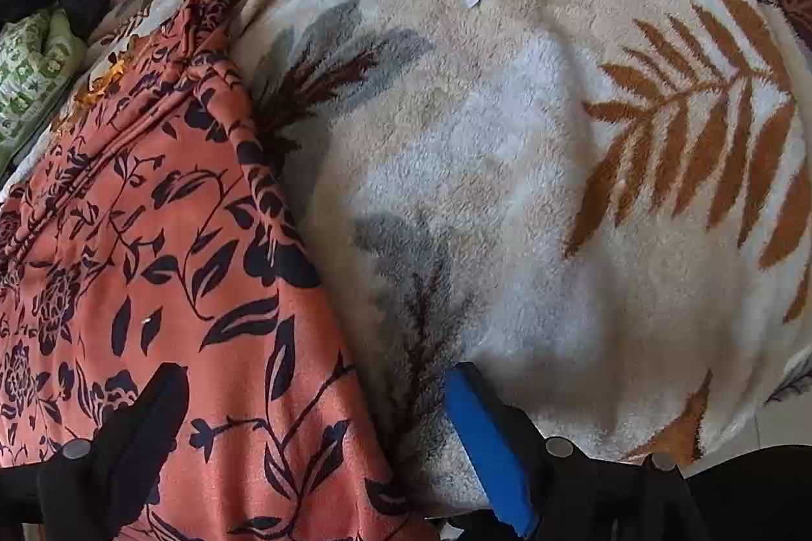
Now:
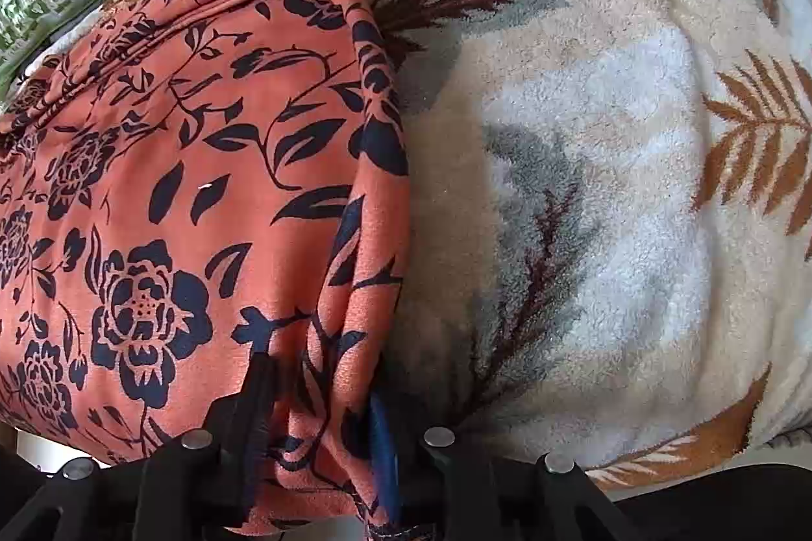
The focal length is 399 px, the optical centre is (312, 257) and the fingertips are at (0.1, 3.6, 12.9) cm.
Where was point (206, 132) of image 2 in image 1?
[141, 266]
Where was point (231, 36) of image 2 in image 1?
[150, 161]
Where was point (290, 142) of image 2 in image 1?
[202, 274]
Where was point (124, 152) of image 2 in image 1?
[86, 289]
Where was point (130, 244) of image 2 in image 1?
[105, 376]
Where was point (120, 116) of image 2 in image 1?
[79, 251]
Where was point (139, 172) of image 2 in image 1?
[100, 309]
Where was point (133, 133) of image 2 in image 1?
[90, 270]
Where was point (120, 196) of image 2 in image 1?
[89, 333]
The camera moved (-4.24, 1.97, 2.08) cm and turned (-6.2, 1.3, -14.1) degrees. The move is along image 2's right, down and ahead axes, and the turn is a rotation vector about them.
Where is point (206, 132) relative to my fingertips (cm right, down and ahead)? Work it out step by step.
Same point in image 1: (141, 266)
Lens distortion: too large to triangulate
Depth ≈ 18.0 cm
Right of the camera ≈ -5.1 cm
Down from the camera ≈ -6.0 cm
From the fingertips = (right, down, depth) − fingertips = (-5.1, -6.0, 18.0) − (0.1, 3.6, 12.9) = (-5.2, -9.6, 5.1) cm
Between the fingers? no
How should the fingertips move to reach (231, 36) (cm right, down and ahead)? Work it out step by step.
Same point in image 1: (150, 161)
Lens distortion: noticeable, but triangulation still works here
Corrected for the turn = (150, 161) rotated by (6.2, -1.3, 14.1) degrees = (168, 73)
Disparity in x = 168 − 231 = -63 px
Pixels from centre = 168 − 312 = -144 px
Depth = (focal length × move right − pixels from centre × move ahead) ÷ disparity = (399 × (-4.24) − (-144) × 2.08) ÷ (-63) = (-1691.76 − (-299.52)) ÷ (-63) = -1392.24 ÷ (-63) = 22.1 cm
Right of the camera ≈ -5.2 cm
Down from the camera ≈ -14.0 cm
From the fingertips = (right, down, depth) − fingertips = (-5.2, -14.0, 22.1) − (0.1, 3.6, 12.9) = (-5.3, -17.6, 9.2) cm
Between the fingers? no
